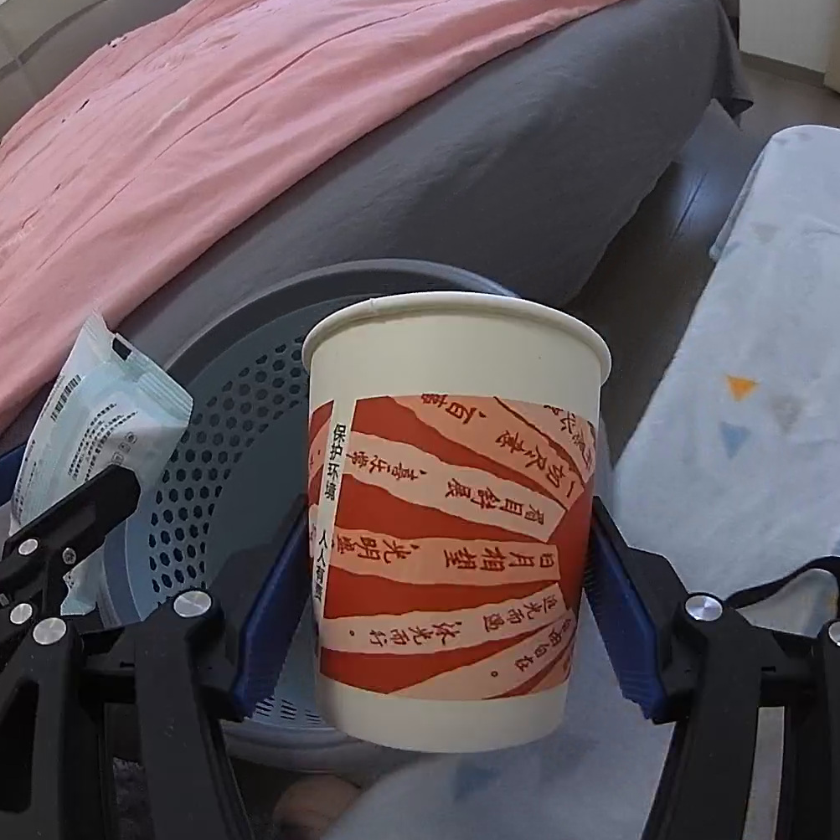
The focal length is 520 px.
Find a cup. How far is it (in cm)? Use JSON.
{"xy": [457, 510], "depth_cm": 8.3}
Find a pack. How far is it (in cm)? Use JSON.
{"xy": [105, 427], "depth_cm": 14.3}
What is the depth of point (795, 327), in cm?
22.7
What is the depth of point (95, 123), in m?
0.600
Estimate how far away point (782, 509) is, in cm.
17.6
